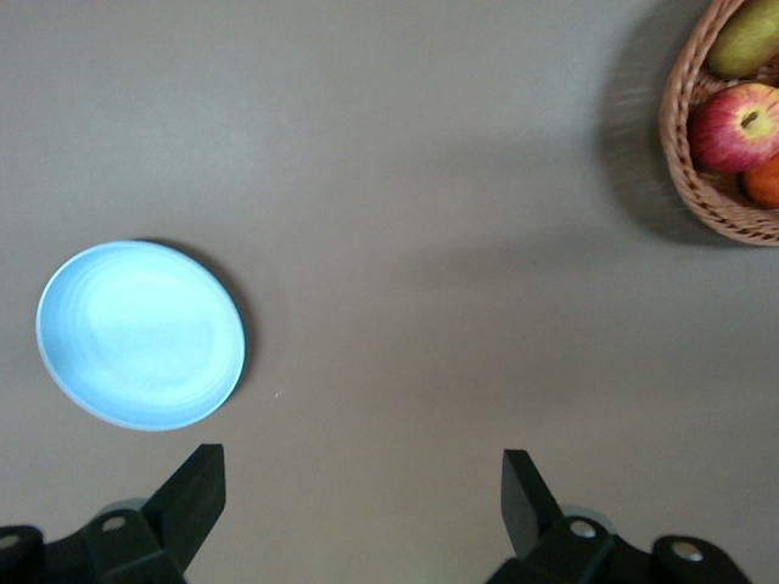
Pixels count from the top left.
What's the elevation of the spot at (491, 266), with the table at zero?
Its height is 0.000 meters.
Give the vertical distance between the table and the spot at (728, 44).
It's 0.055 meters up.
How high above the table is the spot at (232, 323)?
Its height is 0.017 meters.
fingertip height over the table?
The drop is 0.325 meters.
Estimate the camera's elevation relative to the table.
The camera is at 0.465 meters.
